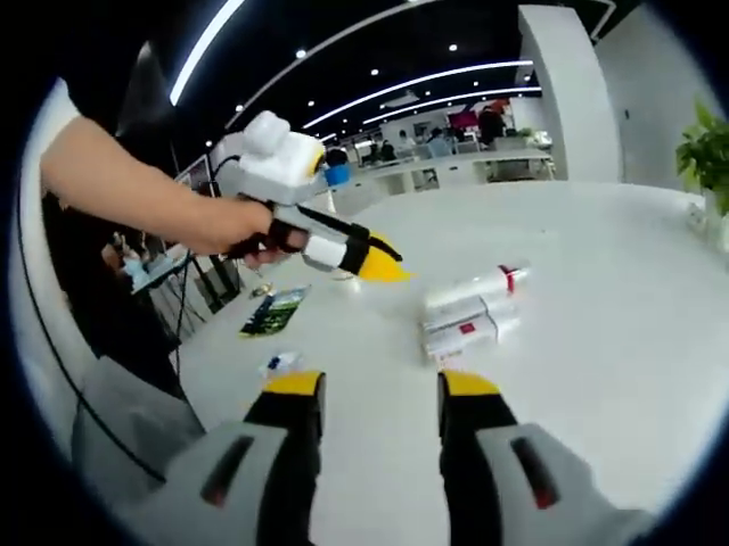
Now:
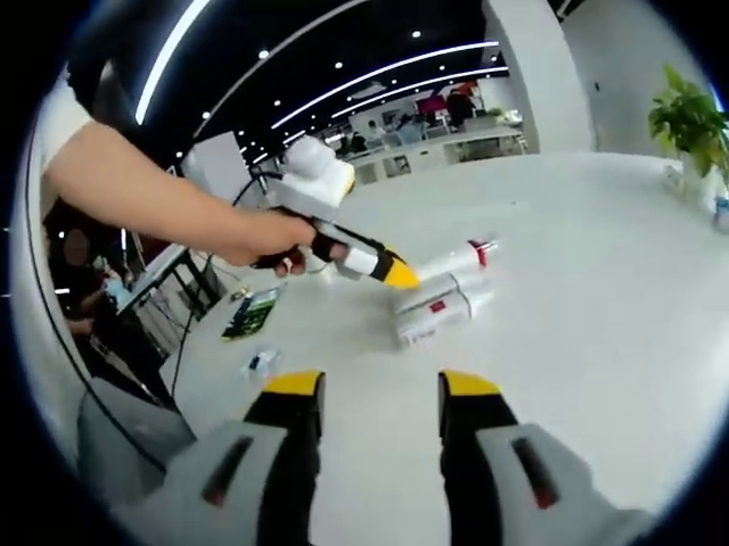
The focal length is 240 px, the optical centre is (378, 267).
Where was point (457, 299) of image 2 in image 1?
[485, 323]
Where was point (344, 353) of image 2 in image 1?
[369, 363]
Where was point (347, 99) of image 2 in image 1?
[380, 107]
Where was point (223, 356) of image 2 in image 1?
[240, 352]
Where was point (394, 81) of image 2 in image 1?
[428, 93]
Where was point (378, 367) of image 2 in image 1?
[403, 381]
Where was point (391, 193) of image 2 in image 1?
[417, 206]
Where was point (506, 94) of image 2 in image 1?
[537, 116]
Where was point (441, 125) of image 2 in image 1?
[471, 141]
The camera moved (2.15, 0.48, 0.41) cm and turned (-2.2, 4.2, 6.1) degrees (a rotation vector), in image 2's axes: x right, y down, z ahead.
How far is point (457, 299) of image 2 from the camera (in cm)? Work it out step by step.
Same point in image 1: (485, 323)
Lens distortion: too large to triangulate
Depth: about 23.8 cm
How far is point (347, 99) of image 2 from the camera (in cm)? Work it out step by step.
Same point in image 1: (380, 107)
Lens distortion: too large to triangulate
Depth: about 429.5 cm
